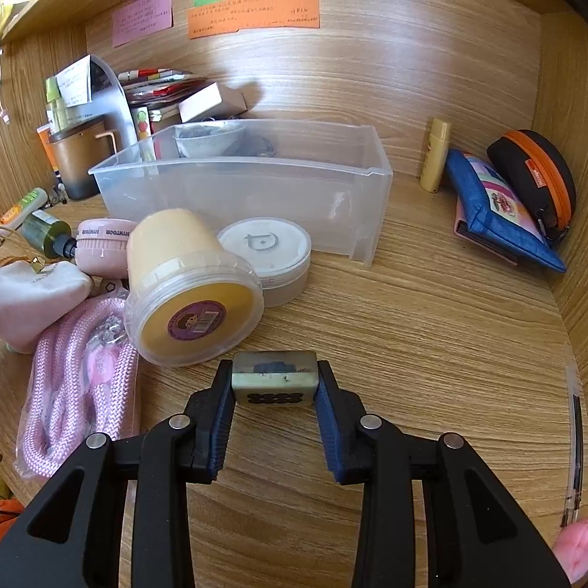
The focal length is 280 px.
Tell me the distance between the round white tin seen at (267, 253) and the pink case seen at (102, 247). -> 4.3 in
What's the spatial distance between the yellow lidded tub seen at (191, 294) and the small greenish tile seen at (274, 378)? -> 1.8 in
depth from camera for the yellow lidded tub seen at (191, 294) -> 4.2 in
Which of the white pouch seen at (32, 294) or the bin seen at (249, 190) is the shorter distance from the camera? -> the white pouch
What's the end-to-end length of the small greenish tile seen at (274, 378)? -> 1.3 in
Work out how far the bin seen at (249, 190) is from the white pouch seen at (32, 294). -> 6.3 in
